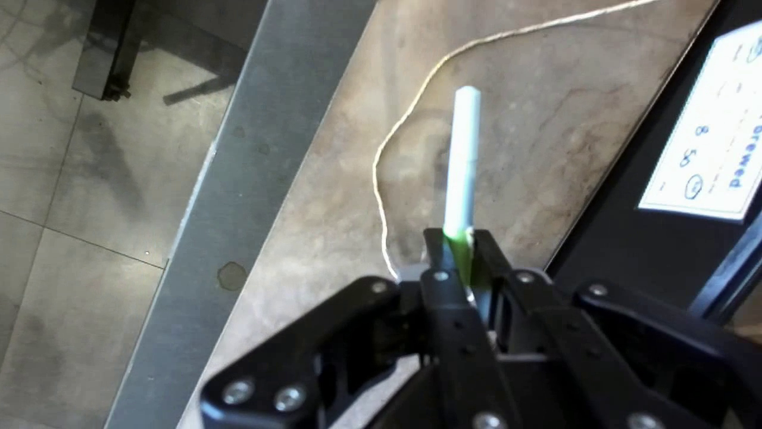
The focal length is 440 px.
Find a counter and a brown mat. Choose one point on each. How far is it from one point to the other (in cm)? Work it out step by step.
Counter: at (285, 119), depth ≈ 23.5 cm
Brown mat: at (524, 179), depth ≈ 25.7 cm
Offset in the image plane ≈ 13.9 cm
Depth offset = 25.7 − 23.5 = 2.2 cm
Distance = √(offset in the image plane² + depth offset²) = √(13.9² + 2.2²) = 14.1 cm
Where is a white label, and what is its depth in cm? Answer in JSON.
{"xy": [703, 149], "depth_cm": 20.4}
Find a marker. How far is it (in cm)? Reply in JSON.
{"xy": [464, 155], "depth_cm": 16.0}
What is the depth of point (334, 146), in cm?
24.0
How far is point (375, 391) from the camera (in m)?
0.294
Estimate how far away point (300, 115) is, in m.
0.235
